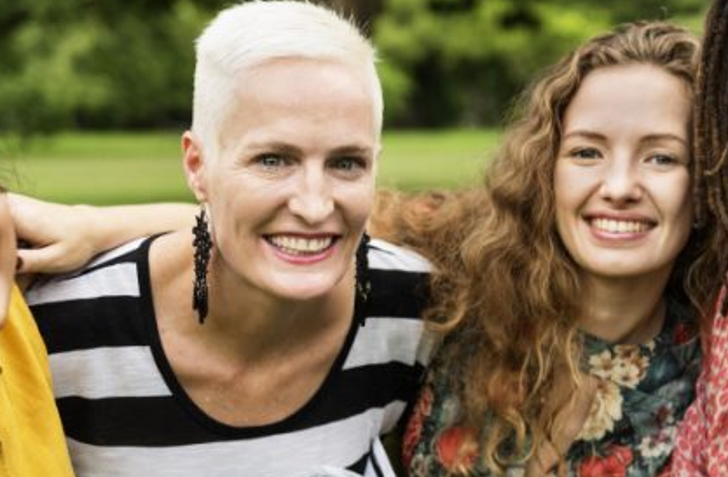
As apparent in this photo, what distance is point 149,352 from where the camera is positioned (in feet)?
9.15

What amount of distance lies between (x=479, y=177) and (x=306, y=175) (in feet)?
2.34

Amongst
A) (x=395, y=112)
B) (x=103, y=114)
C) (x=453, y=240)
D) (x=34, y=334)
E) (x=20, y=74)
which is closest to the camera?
(x=34, y=334)

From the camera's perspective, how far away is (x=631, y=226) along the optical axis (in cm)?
288

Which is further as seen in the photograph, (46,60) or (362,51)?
(46,60)

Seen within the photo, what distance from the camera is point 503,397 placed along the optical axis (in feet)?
9.60

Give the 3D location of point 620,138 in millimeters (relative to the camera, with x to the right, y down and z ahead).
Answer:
(529, -205, 2916)

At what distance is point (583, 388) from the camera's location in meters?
2.95

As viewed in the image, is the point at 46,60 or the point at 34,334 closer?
the point at 34,334

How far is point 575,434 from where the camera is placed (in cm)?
292

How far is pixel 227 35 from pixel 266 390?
0.70 meters

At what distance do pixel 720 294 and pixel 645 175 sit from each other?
0.97ft

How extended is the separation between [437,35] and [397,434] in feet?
180

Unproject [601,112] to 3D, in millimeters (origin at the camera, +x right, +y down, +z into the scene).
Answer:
(493, -261, 2945)

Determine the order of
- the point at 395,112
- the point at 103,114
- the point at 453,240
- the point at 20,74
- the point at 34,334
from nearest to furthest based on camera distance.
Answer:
the point at 34,334 → the point at 453,240 → the point at 20,74 → the point at 103,114 → the point at 395,112

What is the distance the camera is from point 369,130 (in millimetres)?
2772

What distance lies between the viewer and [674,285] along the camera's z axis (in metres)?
3.08

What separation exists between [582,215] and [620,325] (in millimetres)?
260

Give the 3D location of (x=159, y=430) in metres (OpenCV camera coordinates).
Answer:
(-0.40, 0.37, 2.79)

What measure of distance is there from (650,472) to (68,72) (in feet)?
64.8

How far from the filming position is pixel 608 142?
293cm

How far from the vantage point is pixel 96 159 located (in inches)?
1346

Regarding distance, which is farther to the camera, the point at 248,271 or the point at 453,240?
the point at 453,240
